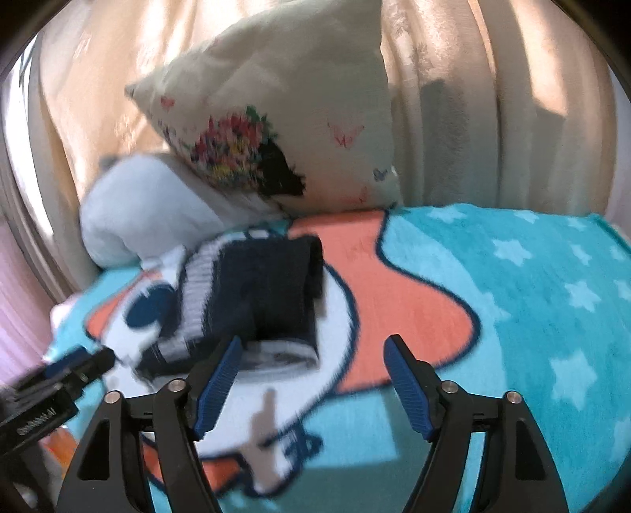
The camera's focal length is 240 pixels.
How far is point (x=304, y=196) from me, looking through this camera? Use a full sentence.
The distance from the camera to point (x=304, y=196) is 32.1 centimeters.
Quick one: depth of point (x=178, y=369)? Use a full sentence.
Point (x=178, y=369) lies at roughly 15.4 centimeters from the camera.
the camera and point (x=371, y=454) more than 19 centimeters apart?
no
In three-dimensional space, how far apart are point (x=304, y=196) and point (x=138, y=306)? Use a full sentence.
Point (x=138, y=306) lies at a distance from point (x=304, y=196) of about 28.3 centimeters.
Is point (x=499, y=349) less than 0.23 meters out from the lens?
yes
